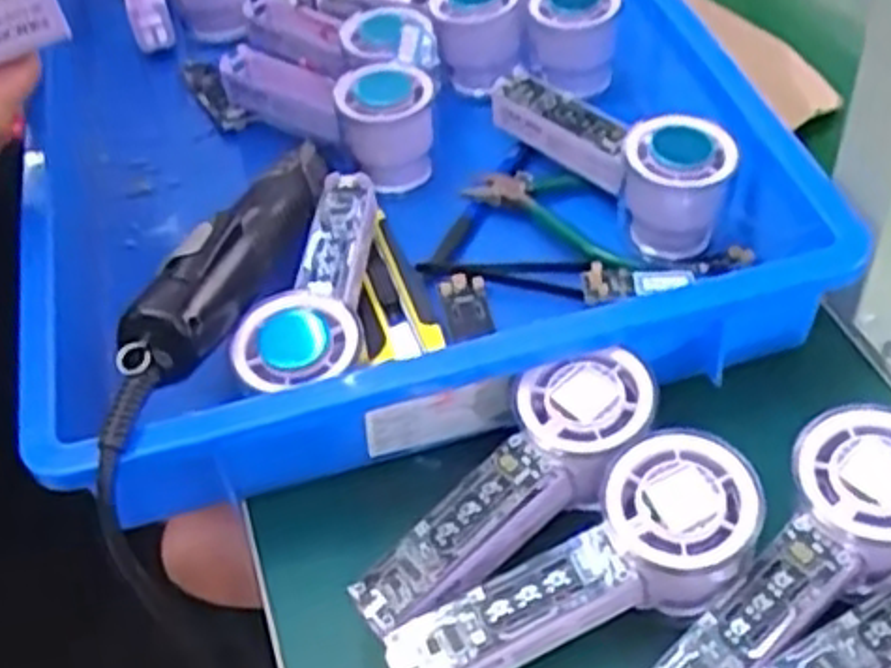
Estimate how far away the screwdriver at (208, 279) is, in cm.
49.1
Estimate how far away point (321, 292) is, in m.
0.475
